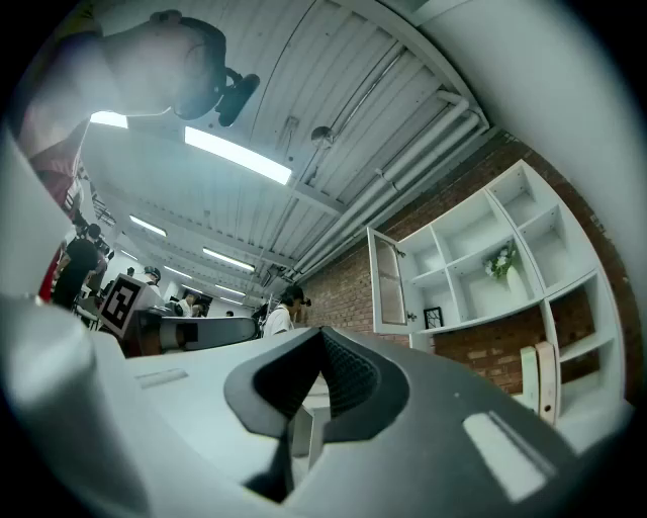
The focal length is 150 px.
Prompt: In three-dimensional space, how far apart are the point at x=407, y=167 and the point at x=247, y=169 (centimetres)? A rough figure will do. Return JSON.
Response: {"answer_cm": 153}

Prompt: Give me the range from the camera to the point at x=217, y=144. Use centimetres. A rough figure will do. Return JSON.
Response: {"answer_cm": 105}

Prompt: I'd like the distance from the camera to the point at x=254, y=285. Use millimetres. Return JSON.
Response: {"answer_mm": 4155}

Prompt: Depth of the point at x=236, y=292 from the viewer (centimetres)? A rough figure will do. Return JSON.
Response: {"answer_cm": 415}

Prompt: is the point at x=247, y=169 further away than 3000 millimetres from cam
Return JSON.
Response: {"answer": false}

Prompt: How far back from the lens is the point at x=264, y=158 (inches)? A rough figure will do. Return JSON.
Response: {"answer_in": 47}

